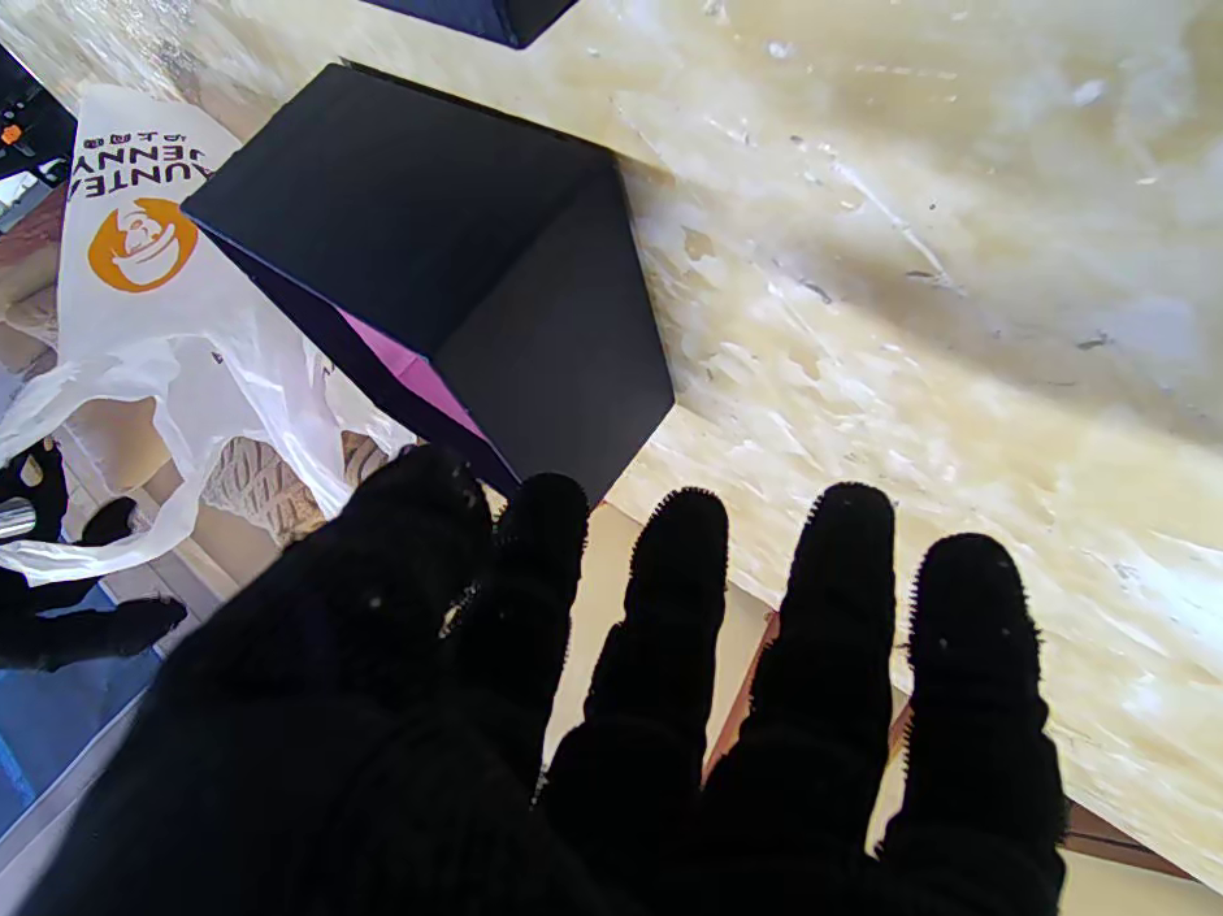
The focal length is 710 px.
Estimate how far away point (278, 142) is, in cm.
23.6
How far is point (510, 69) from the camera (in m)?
0.19
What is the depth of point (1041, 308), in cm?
14.1
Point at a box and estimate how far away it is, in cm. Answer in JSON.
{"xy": [473, 273], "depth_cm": 18.4}
